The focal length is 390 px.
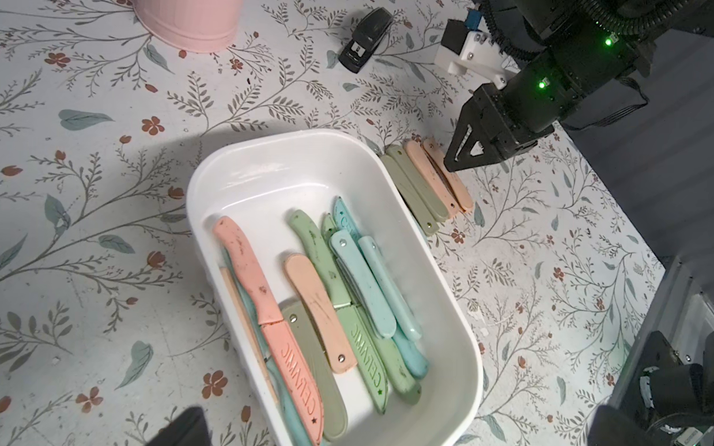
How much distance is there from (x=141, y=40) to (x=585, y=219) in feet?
1.975

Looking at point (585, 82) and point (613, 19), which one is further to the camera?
point (585, 82)

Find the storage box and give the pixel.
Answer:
(197, 195)

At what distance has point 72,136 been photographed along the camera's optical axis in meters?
0.311

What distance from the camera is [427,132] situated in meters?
0.489

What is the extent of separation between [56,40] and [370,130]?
284mm

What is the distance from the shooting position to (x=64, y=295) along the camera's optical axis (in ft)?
0.890

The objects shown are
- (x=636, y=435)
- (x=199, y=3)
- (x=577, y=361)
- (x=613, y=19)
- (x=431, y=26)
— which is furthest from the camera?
(x=431, y=26)

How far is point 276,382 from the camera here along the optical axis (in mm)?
292

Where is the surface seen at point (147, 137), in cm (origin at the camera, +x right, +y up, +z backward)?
(-16.9, 6.6, -33.4)

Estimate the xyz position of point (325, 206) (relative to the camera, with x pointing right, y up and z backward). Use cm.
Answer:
(-2.8, 1.6, -37.7)

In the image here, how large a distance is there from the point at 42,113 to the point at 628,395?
643mm

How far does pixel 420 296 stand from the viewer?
0.347 m

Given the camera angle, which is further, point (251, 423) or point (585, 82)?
point (585, 82)

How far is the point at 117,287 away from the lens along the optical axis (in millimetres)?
284

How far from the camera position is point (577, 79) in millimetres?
309

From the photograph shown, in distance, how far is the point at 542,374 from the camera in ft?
1.340

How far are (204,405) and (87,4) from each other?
1.091 feet
